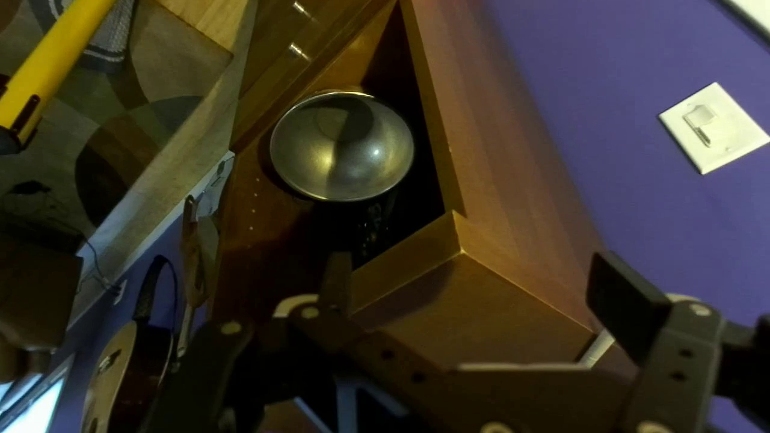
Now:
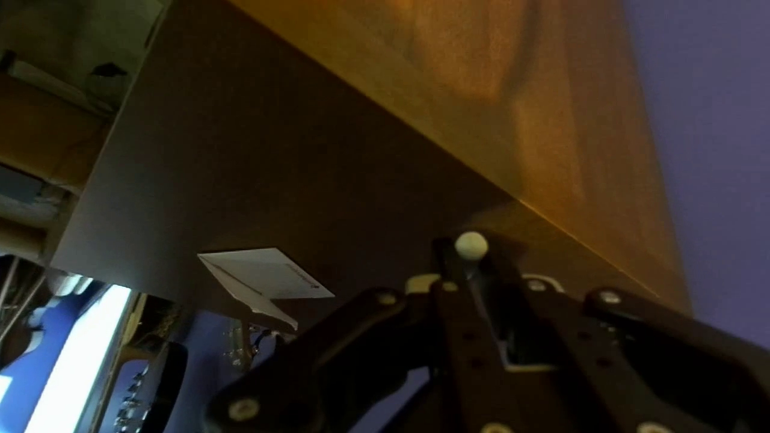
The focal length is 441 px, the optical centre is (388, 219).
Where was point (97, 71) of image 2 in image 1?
[16, 189]
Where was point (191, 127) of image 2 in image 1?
[400, 309]
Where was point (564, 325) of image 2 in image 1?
on the gripper
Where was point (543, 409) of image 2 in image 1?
on the gripper
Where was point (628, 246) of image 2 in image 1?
hidden
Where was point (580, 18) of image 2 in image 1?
[551, 175]
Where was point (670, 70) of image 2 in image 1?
[606, 199]
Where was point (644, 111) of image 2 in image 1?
[596, 229]
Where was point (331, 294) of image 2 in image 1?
hidden
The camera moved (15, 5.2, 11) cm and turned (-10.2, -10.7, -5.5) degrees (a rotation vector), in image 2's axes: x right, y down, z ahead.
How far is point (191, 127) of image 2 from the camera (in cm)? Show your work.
In image 1: (400, 309)
Lens distortion: small
With the camera's turn undone = (400, 309) rotated by (10.2, 10.7, 5.5) degrees = (478, 235)
Parallax in x = 478 − 191 = 287 px
Pixels from centre = 478 − 388 = 90 px
Depth = (focal length × move right − pixels from centre × move ahead) / parallax = (441 × 15 − 90 × 11) / 287 = (6615 − 990) / 287 = 5625 / 287 = 19.6 cm
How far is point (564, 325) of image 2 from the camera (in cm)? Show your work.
In image 1: it moves with the camera, so can't triangulate
Depth by eye ≈ 10.1 cm
